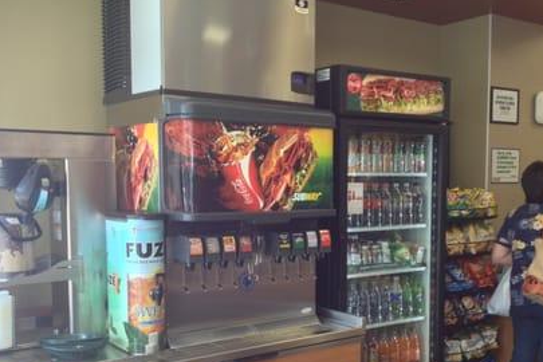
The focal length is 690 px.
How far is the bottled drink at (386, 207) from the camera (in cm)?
374.2
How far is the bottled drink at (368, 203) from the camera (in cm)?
366.8
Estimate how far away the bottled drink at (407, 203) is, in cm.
381.6
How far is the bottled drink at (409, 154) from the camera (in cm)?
382.8
